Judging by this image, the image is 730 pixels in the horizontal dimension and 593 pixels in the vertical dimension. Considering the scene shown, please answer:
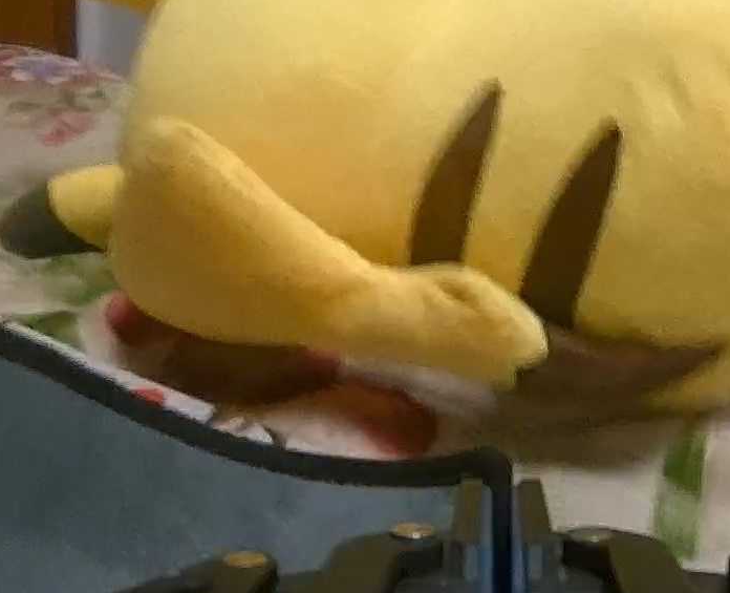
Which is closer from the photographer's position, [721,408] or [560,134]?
[560,134]

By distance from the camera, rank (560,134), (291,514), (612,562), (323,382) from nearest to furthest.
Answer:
(612,562) → (291,514) → (560,134) → (323,382)

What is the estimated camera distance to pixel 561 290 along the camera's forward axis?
32.6cm

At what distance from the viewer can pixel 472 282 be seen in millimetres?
308

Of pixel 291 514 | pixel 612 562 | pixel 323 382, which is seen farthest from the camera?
pixel 323 382

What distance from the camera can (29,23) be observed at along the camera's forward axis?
1638 mm

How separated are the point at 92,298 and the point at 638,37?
0.331m

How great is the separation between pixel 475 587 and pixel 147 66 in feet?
1.226

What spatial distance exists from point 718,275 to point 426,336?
126 mm

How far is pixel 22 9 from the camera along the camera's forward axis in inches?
63.05

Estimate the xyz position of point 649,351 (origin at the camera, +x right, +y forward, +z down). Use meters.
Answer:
(0.123, 0.321, 0.024)

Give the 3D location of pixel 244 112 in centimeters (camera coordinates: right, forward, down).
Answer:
(-5.8, 36.0, -8.6)

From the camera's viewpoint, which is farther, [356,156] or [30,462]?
[356,156]

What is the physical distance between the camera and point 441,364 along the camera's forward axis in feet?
1.069

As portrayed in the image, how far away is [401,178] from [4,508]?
0.227m

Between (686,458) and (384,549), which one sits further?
(686,458)

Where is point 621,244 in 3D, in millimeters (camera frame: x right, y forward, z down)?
(105, 308, -22)

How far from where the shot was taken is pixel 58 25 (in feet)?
5.639

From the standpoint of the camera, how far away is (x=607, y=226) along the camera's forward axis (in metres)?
0.308

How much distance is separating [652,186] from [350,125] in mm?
140

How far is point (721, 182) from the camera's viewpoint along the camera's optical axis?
28.9 centimetres

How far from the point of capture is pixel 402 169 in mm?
354

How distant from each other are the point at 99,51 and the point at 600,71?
174.7cm
